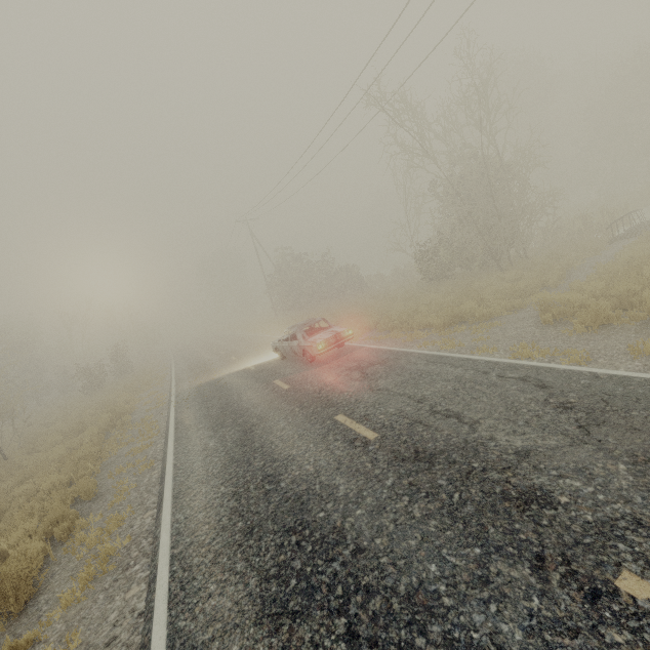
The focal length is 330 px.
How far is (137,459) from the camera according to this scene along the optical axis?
923 centimetres

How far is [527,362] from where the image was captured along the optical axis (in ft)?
22.3

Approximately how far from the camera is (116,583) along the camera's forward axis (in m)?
4.81

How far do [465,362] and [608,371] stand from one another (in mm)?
2694

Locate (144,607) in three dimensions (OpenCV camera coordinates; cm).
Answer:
(-231, 361, 418)

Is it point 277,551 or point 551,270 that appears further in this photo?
point 551,270

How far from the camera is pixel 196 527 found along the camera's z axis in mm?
5159

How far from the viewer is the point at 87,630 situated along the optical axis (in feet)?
13.7

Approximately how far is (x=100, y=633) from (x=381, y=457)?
4.21 m

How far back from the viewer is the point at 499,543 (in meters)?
3.13

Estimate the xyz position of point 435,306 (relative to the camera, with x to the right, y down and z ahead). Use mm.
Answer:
(4582, -780, 13661)

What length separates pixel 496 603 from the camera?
8.76ft

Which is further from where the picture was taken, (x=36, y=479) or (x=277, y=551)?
(x=36, y=479)

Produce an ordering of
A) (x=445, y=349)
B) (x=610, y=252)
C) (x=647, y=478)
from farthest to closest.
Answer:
(x=610, y=252), (x=445, y=349), (x=647, y=478)

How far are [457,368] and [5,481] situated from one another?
15236 millimetres

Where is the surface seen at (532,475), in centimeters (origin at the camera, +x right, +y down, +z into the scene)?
(240, 174, 379)

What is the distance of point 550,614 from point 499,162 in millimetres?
19663

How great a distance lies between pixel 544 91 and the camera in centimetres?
3366

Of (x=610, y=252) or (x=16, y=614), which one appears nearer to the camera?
(x=16, y=614)

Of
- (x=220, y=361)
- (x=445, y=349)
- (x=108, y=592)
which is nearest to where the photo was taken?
(x=108, y=592)

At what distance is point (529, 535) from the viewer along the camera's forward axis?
3.11m

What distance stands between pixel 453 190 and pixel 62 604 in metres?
21.9
